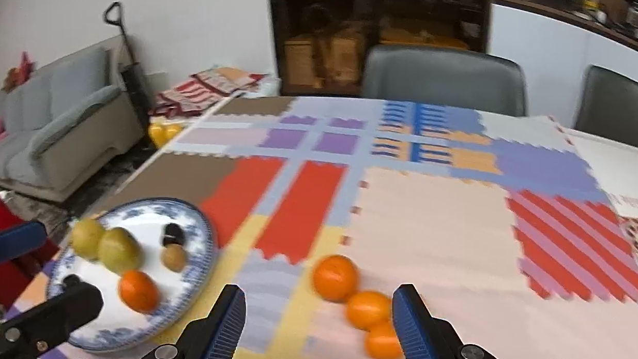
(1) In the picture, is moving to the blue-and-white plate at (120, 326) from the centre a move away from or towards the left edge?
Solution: Towards
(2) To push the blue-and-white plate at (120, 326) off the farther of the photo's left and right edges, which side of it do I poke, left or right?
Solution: Left
